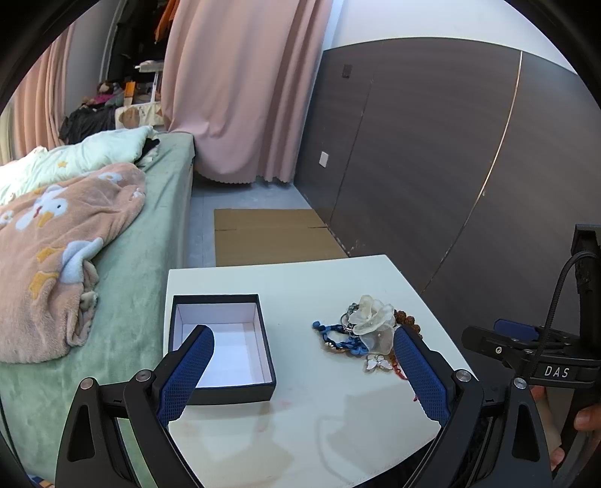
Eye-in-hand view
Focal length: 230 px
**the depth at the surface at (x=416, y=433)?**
I'd say 20.4 centimetres.

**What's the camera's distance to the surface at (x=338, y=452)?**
It's roughly 18.4 centimetres from the lens.

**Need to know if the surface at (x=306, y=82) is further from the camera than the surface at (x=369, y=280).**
yes

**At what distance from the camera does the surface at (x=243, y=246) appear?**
111.8 centimetres.

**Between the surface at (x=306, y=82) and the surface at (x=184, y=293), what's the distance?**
They're about 157.6 centimetres apart.

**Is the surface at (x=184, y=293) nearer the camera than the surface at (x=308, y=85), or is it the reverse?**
I'd say the surface at (x=184, y=293).

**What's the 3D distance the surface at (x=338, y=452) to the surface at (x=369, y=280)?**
Straight line: 30.0 centimetres.

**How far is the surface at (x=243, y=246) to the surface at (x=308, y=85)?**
Around 119.0 centimetres, point to point.

